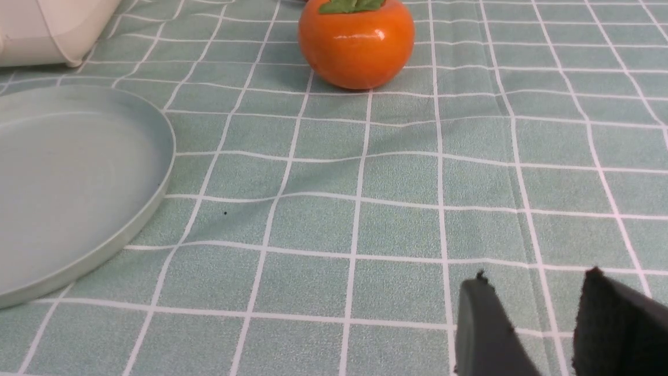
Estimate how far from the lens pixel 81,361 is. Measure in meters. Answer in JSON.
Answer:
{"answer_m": 0.238}
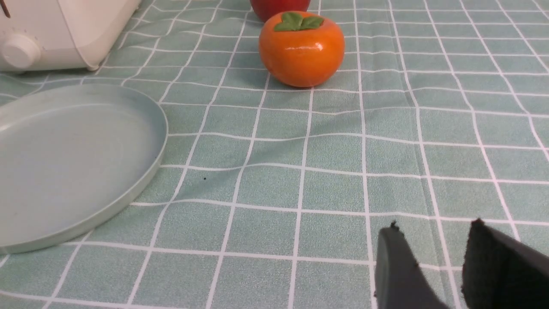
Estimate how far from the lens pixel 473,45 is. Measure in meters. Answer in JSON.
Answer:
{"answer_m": 0.446}
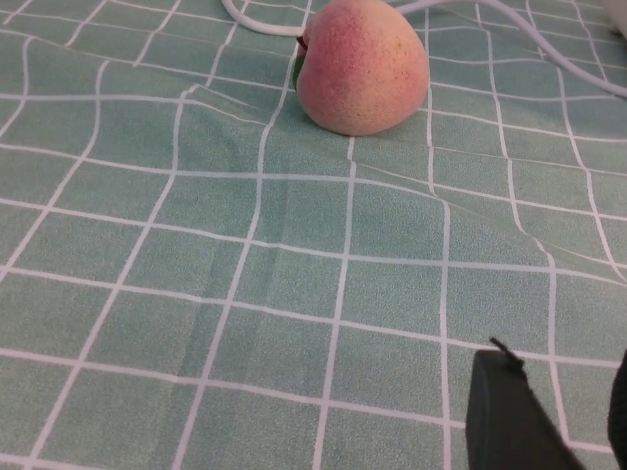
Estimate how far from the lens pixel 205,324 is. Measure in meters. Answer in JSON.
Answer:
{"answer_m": 0.235}
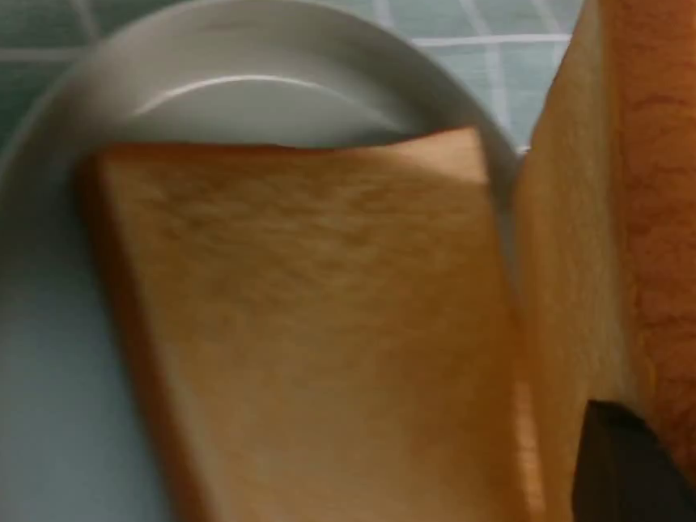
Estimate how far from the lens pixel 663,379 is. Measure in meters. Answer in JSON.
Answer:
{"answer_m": 0.096}
